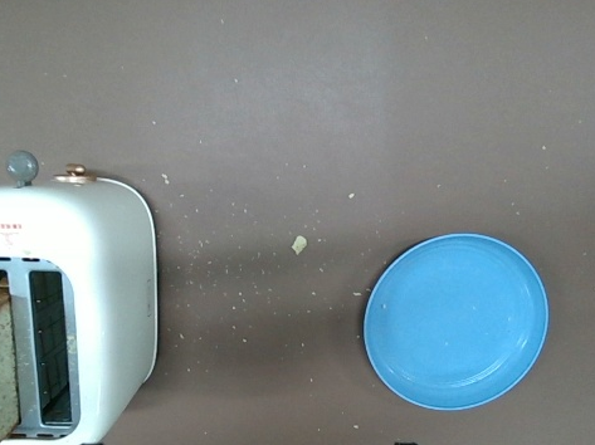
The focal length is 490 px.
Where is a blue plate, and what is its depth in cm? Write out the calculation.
Pixel: (457, 321)
Endpoints: (389, 388), (522, 255)
Apparent size = √((522 − 389)² + (388 − 255)²) = 188 px
True size ≈ 19.9 cm
Distance = focal length × true size ÷ apparent size = 490 × 19.9 ÷ 188 = 51.9 cm
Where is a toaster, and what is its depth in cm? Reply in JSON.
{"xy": [116, 278], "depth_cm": 40.0}
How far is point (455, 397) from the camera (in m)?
0.55
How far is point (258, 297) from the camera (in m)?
0.54
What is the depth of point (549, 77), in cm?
49.0
